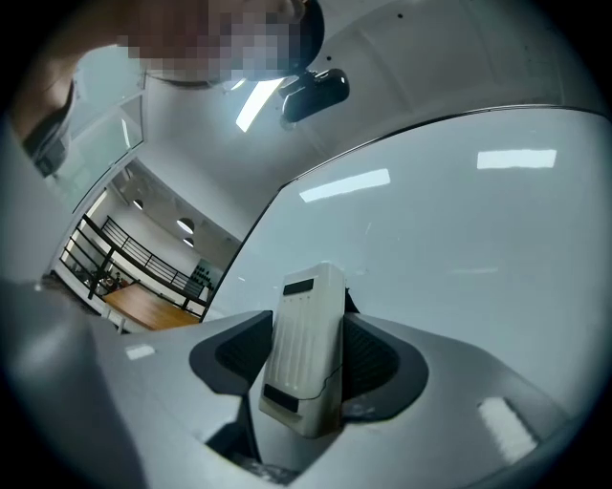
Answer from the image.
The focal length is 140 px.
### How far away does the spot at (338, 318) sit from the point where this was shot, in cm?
Estimated at 8.9 centimeters.

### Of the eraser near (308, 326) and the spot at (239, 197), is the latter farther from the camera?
Yes

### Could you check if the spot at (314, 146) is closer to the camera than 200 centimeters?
Yes

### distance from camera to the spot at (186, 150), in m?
Maybe 1.706 meters.

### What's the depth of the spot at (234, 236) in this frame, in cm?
It's roughly 229.5 centimeters from the lens.

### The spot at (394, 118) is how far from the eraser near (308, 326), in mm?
Somewhere around 1887 millimeters.

